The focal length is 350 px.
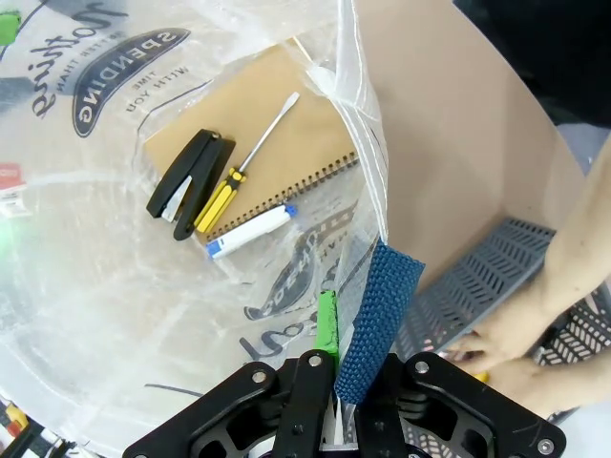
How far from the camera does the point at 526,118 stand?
0.328m

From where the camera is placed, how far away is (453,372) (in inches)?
3.63

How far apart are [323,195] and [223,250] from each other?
116mm

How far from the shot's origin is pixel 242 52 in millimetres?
332

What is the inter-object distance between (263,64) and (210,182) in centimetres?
13.1

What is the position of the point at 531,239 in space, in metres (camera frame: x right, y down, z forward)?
(0.216, 0.002, 0.282)

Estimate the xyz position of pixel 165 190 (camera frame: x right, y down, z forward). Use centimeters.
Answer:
(-14.4, -4.8, 33.1)

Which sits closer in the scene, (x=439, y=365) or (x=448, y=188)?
(x=439, y=365)

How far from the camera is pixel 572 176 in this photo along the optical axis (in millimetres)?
338

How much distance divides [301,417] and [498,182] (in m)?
0.366

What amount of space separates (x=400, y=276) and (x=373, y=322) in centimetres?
1.5

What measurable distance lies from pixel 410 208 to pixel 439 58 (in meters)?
0.172

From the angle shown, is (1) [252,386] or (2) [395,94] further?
(2) [395,94]

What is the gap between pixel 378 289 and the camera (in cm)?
9.4

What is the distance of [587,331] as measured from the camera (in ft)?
1.074

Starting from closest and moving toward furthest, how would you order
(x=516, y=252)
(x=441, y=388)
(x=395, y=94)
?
(x=441, y=388)
(x=516, y=252)
(x=395, y=94)

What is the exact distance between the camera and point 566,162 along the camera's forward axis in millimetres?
335

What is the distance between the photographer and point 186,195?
1.080 feet

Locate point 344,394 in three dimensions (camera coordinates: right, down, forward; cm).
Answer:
(1.1, 4.5, 9.1)

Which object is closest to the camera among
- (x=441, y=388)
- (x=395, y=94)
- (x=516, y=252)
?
(x=441, y=388)

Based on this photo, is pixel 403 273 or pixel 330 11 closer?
pixel 403 273

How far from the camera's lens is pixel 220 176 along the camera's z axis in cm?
32.9

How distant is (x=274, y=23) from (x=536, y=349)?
21.00 inches
